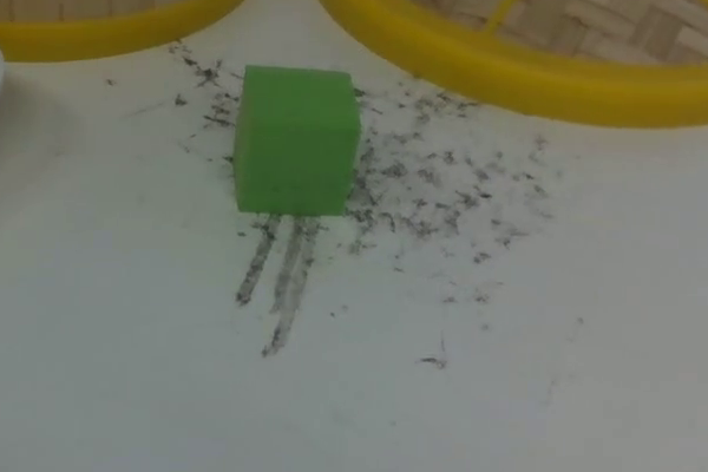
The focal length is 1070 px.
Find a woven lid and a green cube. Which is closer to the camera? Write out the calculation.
Woven lid: at (594, 6), depth ≈ 41.1 cm
Green cube: at (300, 112), depth ≈ 32.7 cm
Depths: 32.7 < 41.1
Closer: green cube
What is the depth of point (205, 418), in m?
0.279
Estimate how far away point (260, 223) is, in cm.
34.0
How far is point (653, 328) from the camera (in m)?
0.319
